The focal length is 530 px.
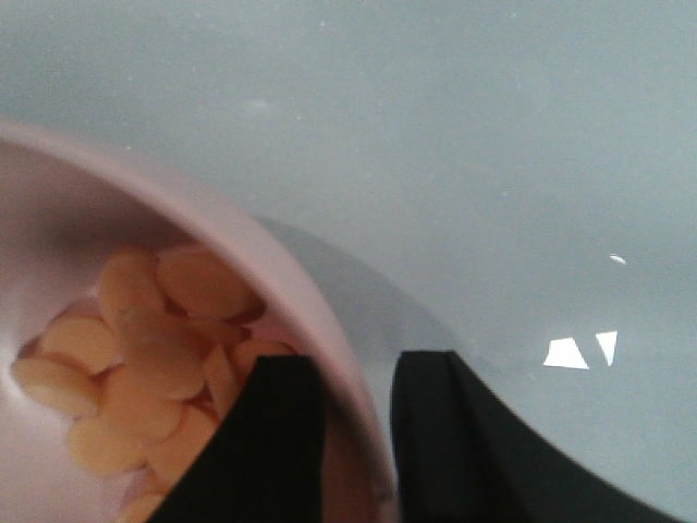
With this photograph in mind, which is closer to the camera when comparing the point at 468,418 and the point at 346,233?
the point at 468,418

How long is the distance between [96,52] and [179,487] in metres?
0.114

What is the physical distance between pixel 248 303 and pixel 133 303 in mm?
31

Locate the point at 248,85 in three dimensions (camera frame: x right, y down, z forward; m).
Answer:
(-0.024, -0.041, 0.134)

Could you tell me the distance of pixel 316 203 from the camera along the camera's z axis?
13.8cm

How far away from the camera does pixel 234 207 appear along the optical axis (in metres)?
0.142

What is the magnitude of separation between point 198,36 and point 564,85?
3.44 inches

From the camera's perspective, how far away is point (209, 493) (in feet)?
0.243

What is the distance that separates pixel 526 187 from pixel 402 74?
0.129 feet

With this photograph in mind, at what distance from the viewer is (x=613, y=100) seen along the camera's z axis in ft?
0.380

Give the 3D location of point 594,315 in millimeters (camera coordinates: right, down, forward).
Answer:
(60, 16, 131)

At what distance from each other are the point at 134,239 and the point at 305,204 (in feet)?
0.152

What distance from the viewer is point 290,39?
12.9 centimetres

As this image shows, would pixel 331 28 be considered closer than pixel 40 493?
Yes

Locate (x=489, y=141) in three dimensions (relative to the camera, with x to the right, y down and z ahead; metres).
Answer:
(0.033, -0.025, 0.124)

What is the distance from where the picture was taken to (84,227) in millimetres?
139

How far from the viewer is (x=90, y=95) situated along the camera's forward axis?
0.468 feet

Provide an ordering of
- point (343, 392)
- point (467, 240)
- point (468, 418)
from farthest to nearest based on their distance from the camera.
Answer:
point (467, 240) → point (343, 392) → point (468, 418)

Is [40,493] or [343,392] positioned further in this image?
[40,493]

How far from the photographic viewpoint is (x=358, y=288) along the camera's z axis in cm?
14.1

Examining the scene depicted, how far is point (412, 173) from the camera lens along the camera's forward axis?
0.131 meters

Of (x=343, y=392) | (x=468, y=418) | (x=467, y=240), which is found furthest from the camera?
(x=467, y=240)

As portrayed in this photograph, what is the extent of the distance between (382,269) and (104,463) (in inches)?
3.64
